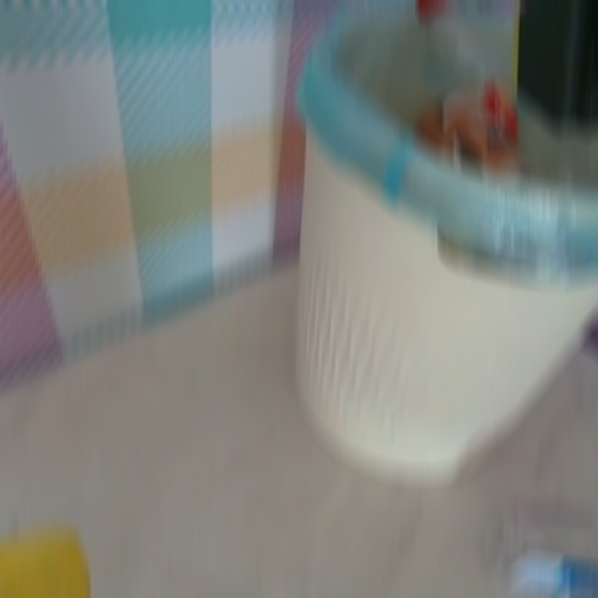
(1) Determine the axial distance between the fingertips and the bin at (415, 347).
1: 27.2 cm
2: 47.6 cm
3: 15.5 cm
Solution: 1
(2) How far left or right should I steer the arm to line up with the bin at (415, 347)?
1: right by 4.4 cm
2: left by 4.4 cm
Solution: 1
